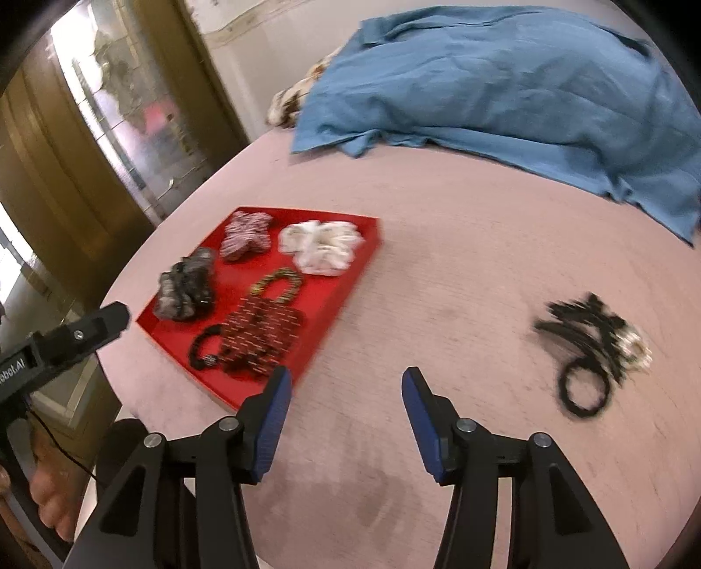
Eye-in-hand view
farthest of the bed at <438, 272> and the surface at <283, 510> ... bed at <438, 272>
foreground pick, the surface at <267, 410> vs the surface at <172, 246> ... surface at <267, 410>
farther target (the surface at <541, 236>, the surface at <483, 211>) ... surface at <483, 211>
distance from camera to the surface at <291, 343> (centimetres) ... 21.4
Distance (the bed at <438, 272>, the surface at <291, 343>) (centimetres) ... 16.1
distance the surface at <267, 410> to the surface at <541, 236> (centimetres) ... 33.6
